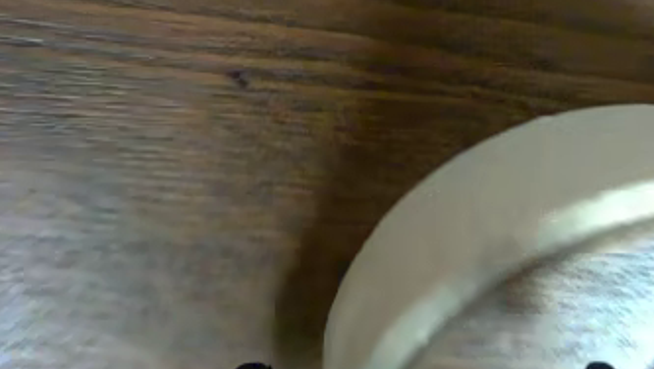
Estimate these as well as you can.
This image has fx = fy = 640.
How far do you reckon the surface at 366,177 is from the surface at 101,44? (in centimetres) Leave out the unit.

4.0

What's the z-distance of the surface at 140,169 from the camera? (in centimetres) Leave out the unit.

9.7

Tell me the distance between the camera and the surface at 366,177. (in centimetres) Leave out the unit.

9.5

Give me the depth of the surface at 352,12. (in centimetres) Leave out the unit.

8.6

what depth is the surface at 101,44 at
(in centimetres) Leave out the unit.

8.9

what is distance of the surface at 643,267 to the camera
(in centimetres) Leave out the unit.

10.0

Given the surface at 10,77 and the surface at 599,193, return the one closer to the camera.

surface at 599,193

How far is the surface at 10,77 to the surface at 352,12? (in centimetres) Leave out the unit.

4.6

